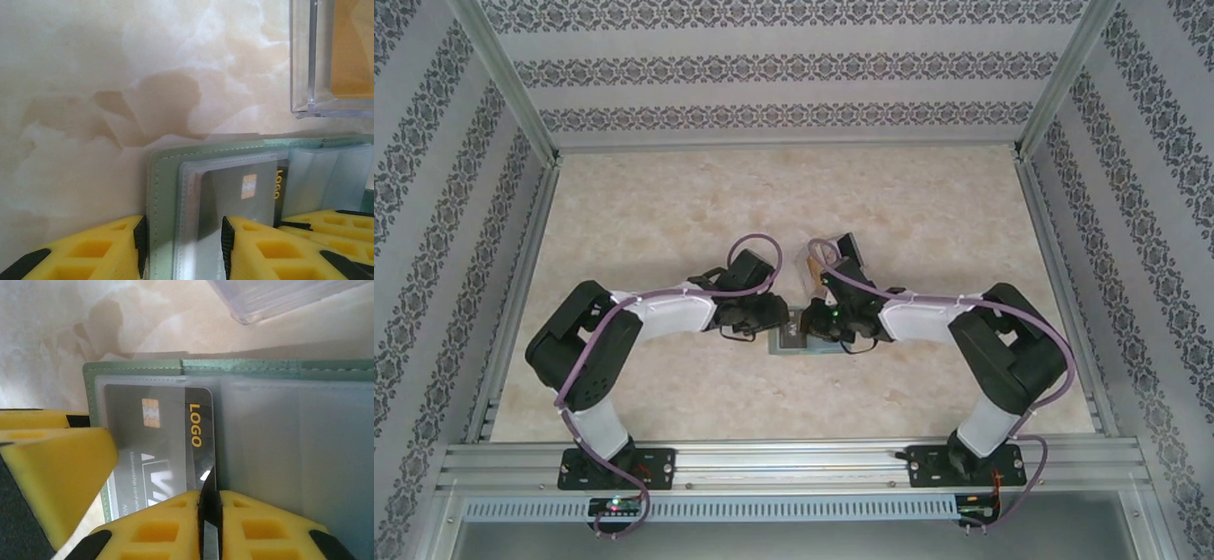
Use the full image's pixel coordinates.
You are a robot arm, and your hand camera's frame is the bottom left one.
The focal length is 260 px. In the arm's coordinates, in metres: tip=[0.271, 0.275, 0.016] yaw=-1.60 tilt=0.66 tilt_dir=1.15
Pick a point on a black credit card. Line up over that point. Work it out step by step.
Black credit card: pixel (164, 442)
Spot straight below the gripper: (211, 502)
Gap right in the image ≈ -0.020 m
Gap up in the image ≈ 0.019 m
Image right, in the arm's axes = (cos(yaw), sin(yaw)) = (cos(-1.60), sin(-1.60)) = (-0.029, -1.000)
Image up, in the arm's axes = (-sin(yaw), cos(yaw)) = (1.000, -0.029)
Move = gap right × image right + gap up × image up = -0.020 × (-0.029, -1.000) + 0.019 × (1.000, -0.029) = (0.020, 0.019) m
New position = tip + move = (0.271, 0.275) + (0.020, 0.019) = (0.291, 0.294) m
Distance to move = √(0.020² + 0.019²) = 0.028 m
Already lined up (within 0.02 m)? 0.028 ≥ 0.02, so no
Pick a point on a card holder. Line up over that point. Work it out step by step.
Card holder: pixel (131, 368)
Spot straight below the gripper: (211, 502)
Gap right in the image ≈ -0.036 m
Gap up in the image ≈ 0.047 m
Image right, in the arm's axes = (cos(yaw), sin(yaw)) = (cos(-1.60), sin(-1.60)) = (-0.029, -1.000)
Image up, in the arm's axes = (-sin(yaw), cos(yaw)) = (1.000, -0.029)
Move = gap right × image right + gap up × image up = -0.036 × (-0.029, -1.000) + 0.047 × (1.000, -0.029) = (0.048, 0.035) m
New position = tip + move = (0.271, 0.275) + (0.048, 0.035) = (0.319, 0.310) m
Distance to move = √(0.048² + 0.035²) = 0.059 m
Already lined up (within 0.02 m)? 0.059 ≥ 0.02, so no
